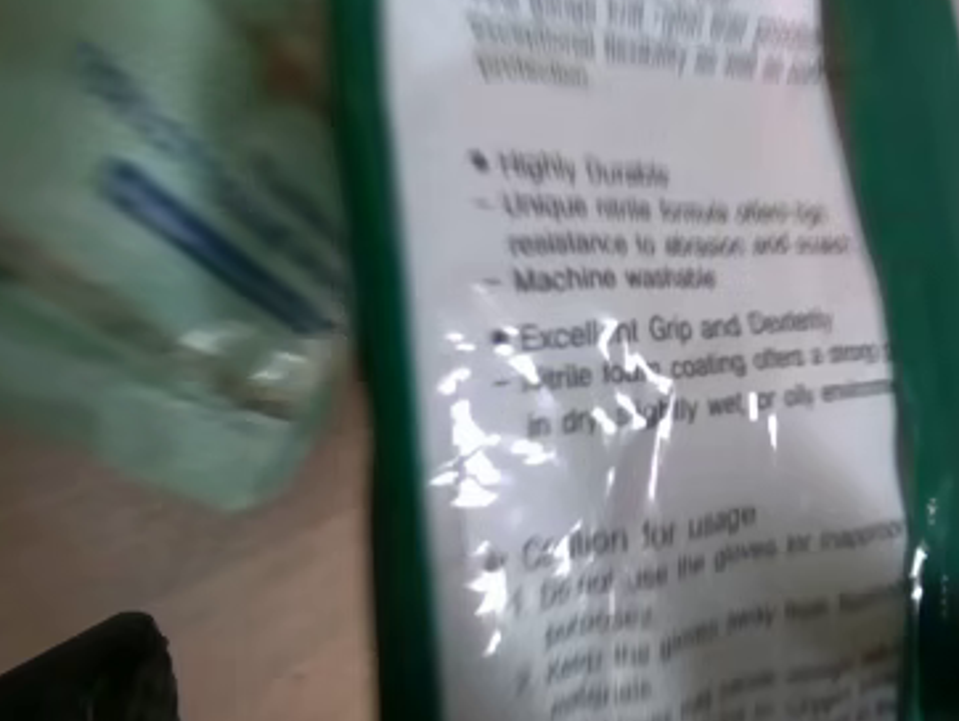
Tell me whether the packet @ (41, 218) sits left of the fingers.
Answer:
yes
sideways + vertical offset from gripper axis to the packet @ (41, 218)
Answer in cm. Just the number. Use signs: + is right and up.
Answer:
-7, 4
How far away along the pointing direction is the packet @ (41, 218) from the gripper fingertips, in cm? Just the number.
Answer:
4
